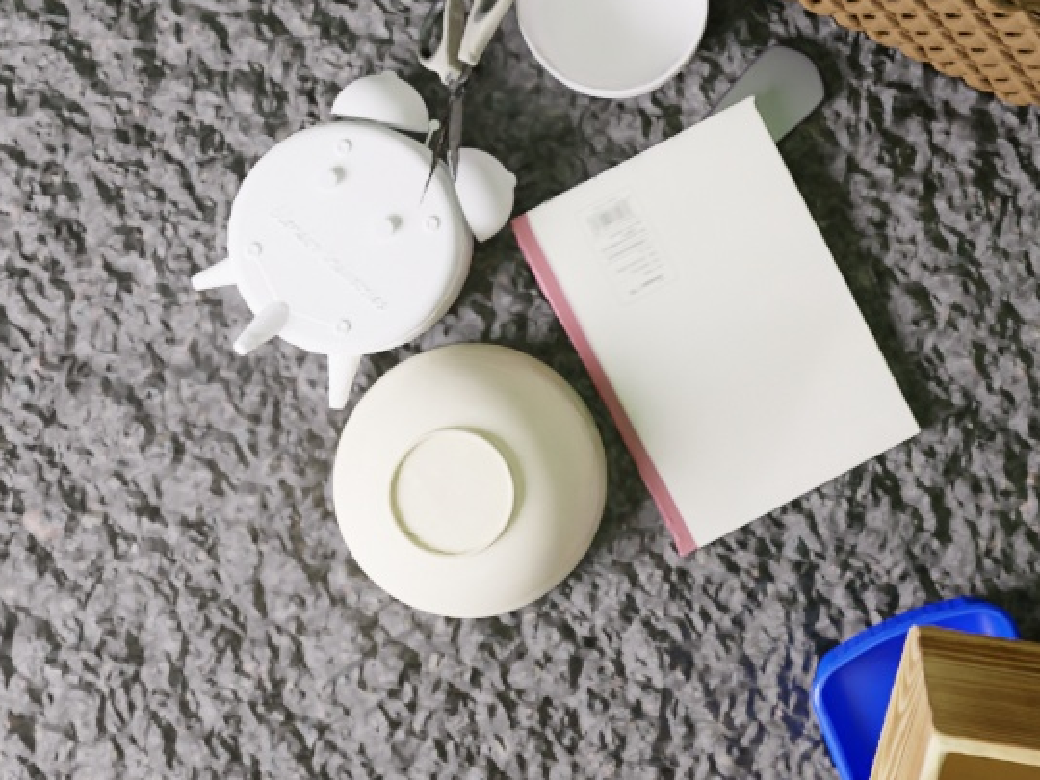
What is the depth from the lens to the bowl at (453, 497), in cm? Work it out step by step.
Edges: (331, 480), (608, 480)
Actual size across the view: about 14.8 cm
Size in the image = 608 - 331 = 277 px
Focal length: about 1770 px
Depth = focal length * actual size / size in the image = 1770 * 14.8 / 277 = 94.6 cm
